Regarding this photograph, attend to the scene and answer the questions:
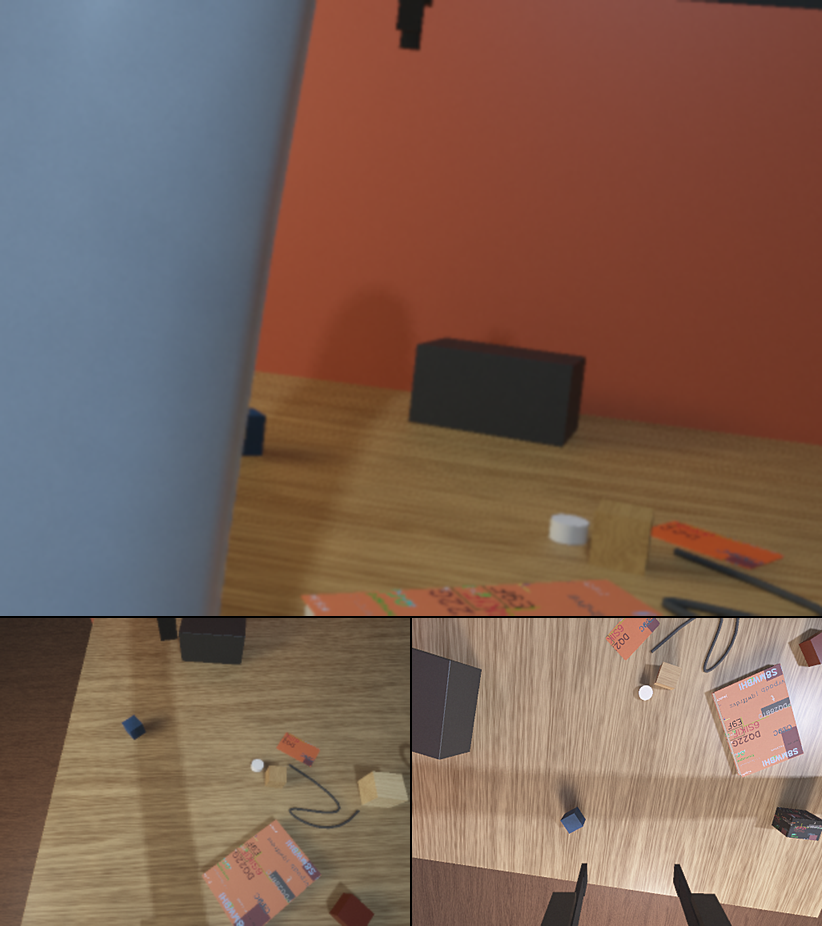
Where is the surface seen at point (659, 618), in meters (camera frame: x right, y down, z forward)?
(0.074, -0.272, 0.422)

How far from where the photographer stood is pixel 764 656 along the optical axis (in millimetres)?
430

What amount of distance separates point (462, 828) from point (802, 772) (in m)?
0.740

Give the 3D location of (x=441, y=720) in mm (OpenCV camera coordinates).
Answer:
(-293, -86, 397)

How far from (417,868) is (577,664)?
178.7 cm

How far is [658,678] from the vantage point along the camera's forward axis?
0.414 metres

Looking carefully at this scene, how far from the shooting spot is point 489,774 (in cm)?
50.7

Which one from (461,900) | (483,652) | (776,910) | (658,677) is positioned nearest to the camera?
(658,677)

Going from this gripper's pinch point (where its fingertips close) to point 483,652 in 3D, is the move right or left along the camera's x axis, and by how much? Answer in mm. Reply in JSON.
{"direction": "left", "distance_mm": 260}

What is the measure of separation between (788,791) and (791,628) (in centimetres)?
30.4

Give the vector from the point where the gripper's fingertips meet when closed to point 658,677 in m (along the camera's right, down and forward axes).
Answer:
(0.062, -0.237, 0.241)

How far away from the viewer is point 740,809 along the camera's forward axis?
505mm

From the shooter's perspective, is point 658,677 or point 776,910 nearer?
point 658,677

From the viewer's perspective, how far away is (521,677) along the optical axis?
455 millimetres

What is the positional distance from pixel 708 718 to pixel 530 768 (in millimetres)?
373

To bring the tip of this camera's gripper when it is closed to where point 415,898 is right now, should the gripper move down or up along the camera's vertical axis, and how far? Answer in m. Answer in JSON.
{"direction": "down", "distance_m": 0.756}

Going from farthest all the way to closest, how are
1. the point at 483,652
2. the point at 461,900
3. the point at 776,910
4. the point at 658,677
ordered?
the point at 461,900, the point at 776,910, the point at 483,652, the point at 658,677

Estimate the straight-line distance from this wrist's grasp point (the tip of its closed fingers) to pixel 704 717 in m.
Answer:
0.374

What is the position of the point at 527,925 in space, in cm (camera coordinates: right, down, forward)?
(-59.4, 102.1, 158.4)

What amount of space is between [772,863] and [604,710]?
0.499 meters

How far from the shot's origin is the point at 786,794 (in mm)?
493

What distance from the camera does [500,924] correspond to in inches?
62.64

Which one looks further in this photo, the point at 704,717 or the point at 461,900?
the point at 461,900

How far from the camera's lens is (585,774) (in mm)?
499

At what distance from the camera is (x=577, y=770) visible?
19.59 inches

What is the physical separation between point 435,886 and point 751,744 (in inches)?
77.06

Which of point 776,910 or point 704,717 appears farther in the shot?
point 776,910
